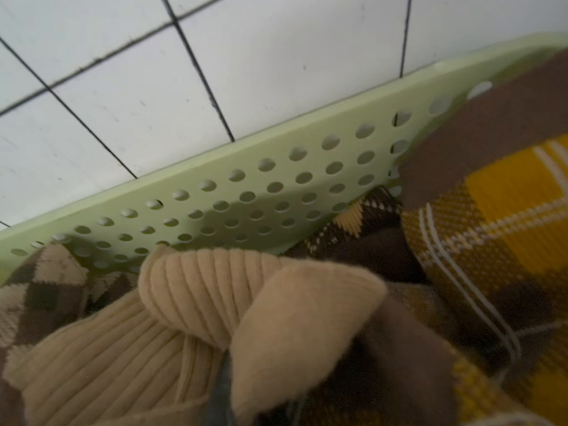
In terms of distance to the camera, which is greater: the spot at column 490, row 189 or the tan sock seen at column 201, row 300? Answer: The spot at column 490, row 189
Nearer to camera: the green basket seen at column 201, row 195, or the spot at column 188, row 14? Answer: The spot at column 188, row 14
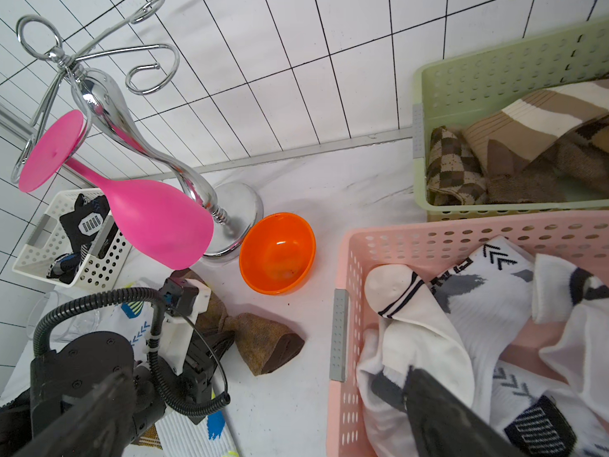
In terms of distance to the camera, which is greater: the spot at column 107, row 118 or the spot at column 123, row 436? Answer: The spot at column 107, row 118
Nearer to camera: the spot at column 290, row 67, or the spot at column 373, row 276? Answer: The spot at column 373, row 276
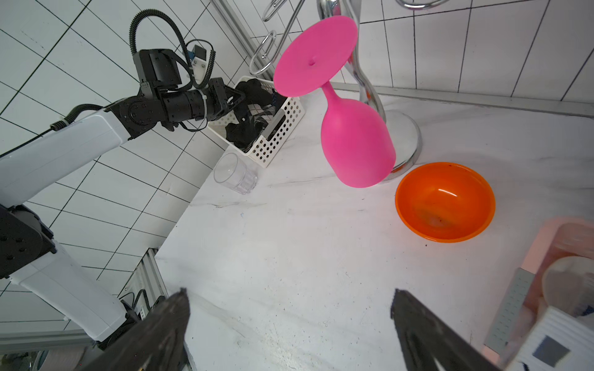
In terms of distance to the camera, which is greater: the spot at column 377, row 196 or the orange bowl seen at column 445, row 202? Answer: The spot at column 377, row 196
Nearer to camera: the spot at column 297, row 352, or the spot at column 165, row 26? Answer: The spot at column 297, row 352
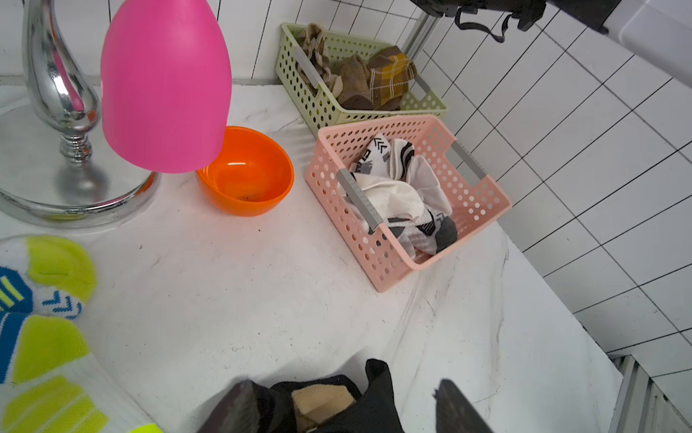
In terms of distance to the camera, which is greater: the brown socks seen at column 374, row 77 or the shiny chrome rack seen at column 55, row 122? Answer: The brown socks
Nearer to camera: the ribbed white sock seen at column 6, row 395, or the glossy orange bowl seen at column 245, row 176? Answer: The ribbed white sock
